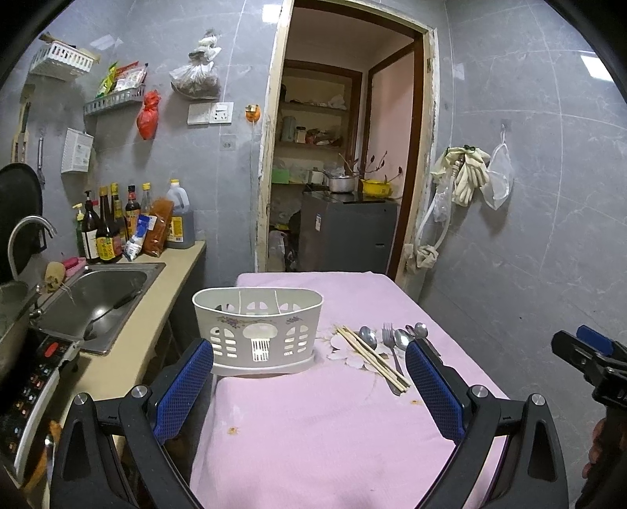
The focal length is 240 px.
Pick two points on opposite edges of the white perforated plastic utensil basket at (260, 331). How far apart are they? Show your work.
Actual size ≈ 13.7 cm
Edge pixels: (257, 287), (260, 374)
Apparent size = √((260 - 257)² + (374 - 287)²) = 87 px
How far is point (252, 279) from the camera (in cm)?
64.1
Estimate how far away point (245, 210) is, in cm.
89.1
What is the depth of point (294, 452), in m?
0.239
